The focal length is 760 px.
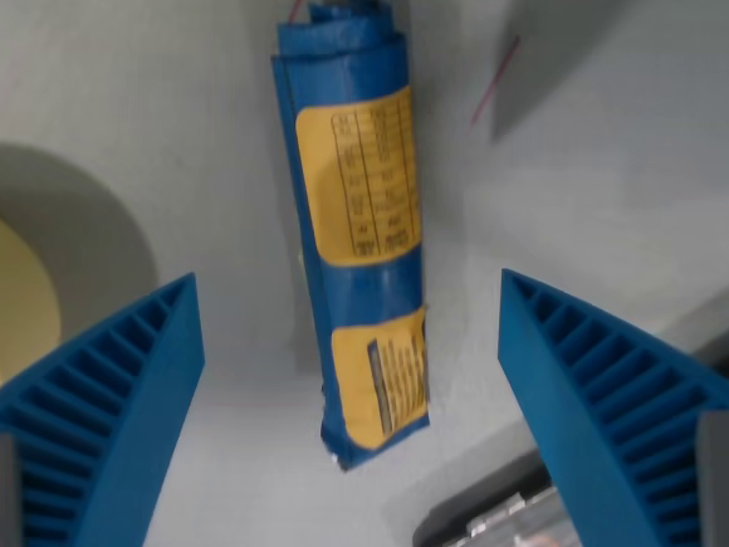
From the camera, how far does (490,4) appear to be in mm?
232

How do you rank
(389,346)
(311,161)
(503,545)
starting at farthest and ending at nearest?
(503,545) > (389,346) > (311,161)

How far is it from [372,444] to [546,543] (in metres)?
0.09

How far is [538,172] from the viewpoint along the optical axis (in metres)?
0.25

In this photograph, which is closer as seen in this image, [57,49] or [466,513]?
[57,49]

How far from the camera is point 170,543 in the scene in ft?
1.04

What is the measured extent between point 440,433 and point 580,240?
0.09 metres

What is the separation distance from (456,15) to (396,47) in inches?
1.30

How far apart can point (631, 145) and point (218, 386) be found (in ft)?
0.55

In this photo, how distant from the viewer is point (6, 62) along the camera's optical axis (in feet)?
0.78

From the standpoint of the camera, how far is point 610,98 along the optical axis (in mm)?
244

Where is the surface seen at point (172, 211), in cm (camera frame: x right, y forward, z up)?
(-6.5, 25.7, 2.1)

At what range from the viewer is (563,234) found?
263 millimetres

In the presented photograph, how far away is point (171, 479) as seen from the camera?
30.3cm

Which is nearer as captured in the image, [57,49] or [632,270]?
[57,49]

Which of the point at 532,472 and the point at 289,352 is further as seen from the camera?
the point at 532,472

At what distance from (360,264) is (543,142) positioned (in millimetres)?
73

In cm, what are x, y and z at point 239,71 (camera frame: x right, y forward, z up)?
(-3.9, 23.9, 6.3)

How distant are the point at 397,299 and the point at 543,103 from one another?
0.255 feet

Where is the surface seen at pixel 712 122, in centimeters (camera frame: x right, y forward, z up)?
(11.1, 24.8, 4.8)

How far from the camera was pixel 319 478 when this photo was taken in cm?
30.4

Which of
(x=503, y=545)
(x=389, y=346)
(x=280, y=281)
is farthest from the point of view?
(x=503, y=545)

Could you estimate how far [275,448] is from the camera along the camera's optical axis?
0.977ft
